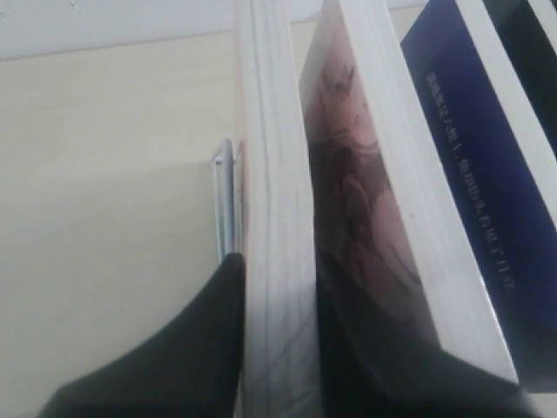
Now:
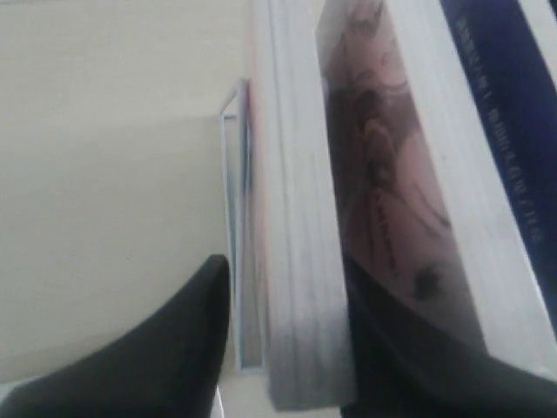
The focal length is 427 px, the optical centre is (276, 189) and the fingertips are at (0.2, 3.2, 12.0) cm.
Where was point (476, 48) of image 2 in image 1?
[445, 102]
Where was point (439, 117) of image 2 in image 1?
[407, 176]
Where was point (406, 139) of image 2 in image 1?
[379, 197]
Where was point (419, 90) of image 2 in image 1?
[389, 150]
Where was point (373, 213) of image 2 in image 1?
[354, 265]
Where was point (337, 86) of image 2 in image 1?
[318, 139]
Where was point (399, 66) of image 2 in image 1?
[370, 128]
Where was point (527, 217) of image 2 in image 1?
[499, 265]
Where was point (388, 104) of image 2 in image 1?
[362, 162]
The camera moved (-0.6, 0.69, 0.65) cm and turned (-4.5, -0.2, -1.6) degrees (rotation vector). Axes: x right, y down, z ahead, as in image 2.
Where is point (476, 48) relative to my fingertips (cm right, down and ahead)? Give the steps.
Match in image 1: (445, 102)
Lens distortion: small
Without the rotation = (445, 102) rotated by (4.5, 0.2, 1.6) degrees = (453, 71)
Shift in x = 453 - 476 = -23 px
Pixels from centre = 453 - 276 = 177 px
Depth = (focal length * move right - pixels from centre * move ahead) / shift = (427 * (-0.6) - 177 * 0.65) / (-23) = (-256.2 - 115.05) / (-23) = -371.25 / (-23) = 16.1 cm
Right of the camera = (x - centre x) * depth / focal length = (476 - 276) * 16.1 / 427 = 7.5 cm
Down from the camera = (y - centre y) * depth / focal length = (48 - 189) * 16.1 / 427 = -5.3 cm
Offset = (right, down, depth) - fingertips = (7.5, -5.3, 16.1) - (0.2, 3.2, 12.0) = (7.3, -8.5, 4.1) cm
Between the fingers? no
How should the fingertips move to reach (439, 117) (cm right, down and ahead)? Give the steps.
Match in image 1: (407, 176)
Lens distortion: small
Without the rotation = (407, 176) rotated by (4.5, 0.2, 1.6) degrees = (410, 146)
Shift in x = 410 - 439 = -29 px
Pixels from centre = 410 - 276 = 134 px
Depth = (focal length * move right - pixels from centre * move ahead) / shift = (427 * (-0.6) - 134 * 0.65) / (-29) = (-256.2 - 87.1) / (-29) = -343.3 / (-29) = 11.8 cm
Right of the camera = (x - centre x) * depth / focal length = (439 - 276) * 11.8 / 427 = 4.5 cm
Down from the camera = (y - centre y) * depth / focal length = (117 - 189) * 11.8 / 427 = -2.0 cm
Offset = (right, down, depth) - fingertips = (4.5, -2.0, 11.8) - (0.2, 3.2, 12.0) = (4.3, -5.2, -0.2) cm
Between the fingers? no
